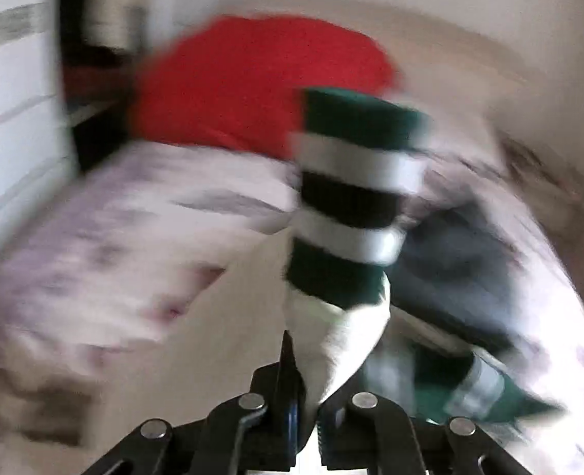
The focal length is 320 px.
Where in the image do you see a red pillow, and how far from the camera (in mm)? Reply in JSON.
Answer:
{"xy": [249, 77], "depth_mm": 1001}

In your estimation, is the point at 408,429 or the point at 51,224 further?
the point at 51,224

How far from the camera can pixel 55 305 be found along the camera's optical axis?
17.85 inches

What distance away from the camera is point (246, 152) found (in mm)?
952

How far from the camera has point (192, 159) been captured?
2.937ft

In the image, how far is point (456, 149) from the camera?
1.107 m

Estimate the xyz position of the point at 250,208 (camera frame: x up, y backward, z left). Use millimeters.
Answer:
(66, -720, 95)

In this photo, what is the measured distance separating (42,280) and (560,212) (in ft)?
6.831

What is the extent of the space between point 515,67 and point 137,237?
1.750 metres

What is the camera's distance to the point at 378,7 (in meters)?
1.182

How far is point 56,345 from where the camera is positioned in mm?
393

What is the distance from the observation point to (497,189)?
37.29 inches

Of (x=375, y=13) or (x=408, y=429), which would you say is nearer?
(x=408, y=429)

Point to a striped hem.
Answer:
(476,385)

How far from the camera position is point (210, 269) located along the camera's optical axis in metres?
0.556

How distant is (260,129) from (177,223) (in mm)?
454

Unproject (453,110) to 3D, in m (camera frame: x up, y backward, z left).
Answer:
(0.620, -1.285, -0.765)

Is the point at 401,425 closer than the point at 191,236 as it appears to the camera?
Yes

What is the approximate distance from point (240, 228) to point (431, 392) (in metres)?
0.481

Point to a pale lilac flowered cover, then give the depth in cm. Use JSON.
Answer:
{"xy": [94, 267], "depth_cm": 53.5}
